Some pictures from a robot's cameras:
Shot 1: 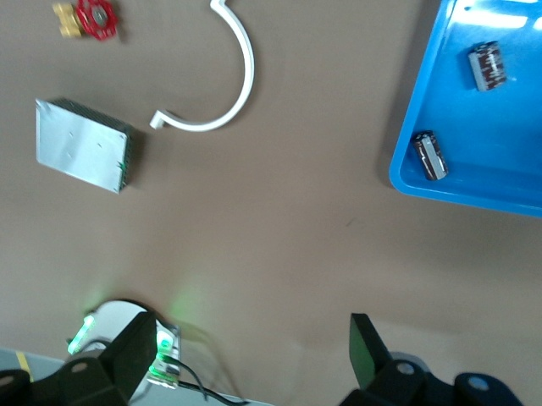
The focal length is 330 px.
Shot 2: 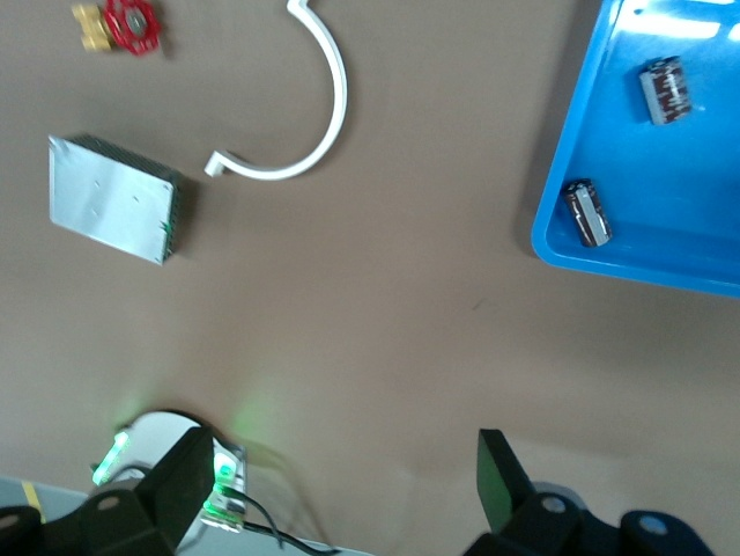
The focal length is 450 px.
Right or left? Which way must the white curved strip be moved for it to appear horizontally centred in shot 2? Right.
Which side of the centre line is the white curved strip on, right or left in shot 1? Left.
